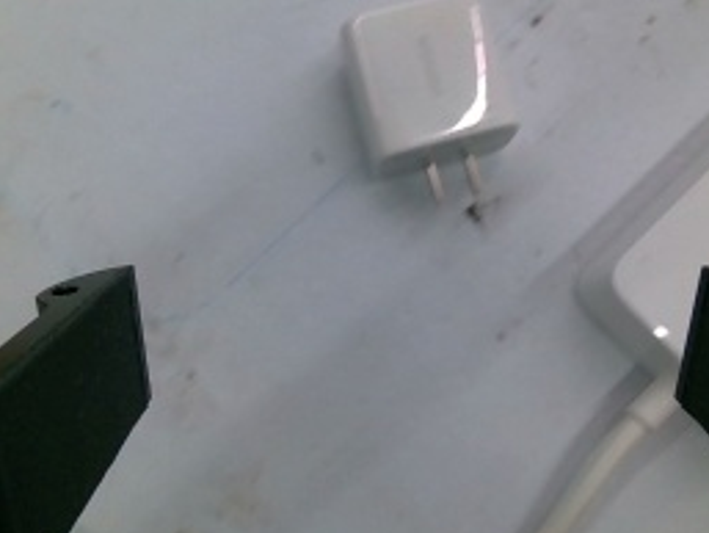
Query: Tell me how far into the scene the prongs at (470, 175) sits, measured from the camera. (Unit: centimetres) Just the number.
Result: 21
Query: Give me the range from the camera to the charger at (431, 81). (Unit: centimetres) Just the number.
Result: 19
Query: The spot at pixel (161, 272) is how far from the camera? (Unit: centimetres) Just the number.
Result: 21
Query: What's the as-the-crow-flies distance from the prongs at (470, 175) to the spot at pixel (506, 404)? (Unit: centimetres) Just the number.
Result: 8
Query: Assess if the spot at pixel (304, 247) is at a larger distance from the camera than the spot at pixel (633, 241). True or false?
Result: True.
